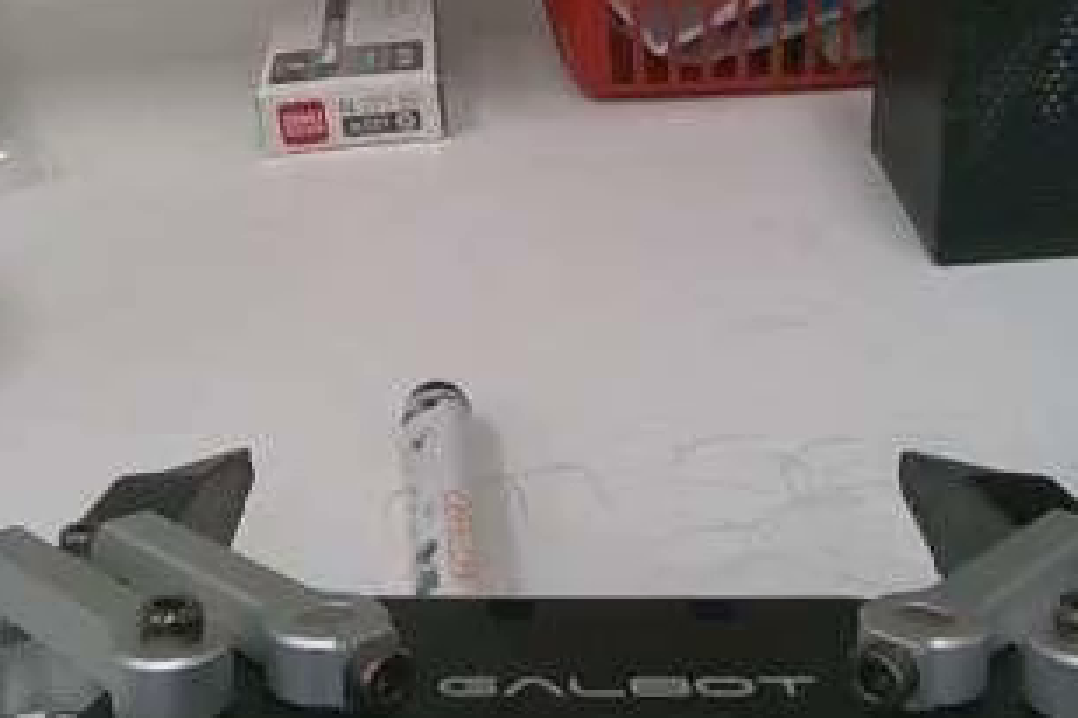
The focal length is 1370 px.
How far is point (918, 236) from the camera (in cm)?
36.2
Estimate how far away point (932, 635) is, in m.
0.123
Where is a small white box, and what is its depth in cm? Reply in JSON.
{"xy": [355, 82], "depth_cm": 43.1}
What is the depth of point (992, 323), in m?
0.325
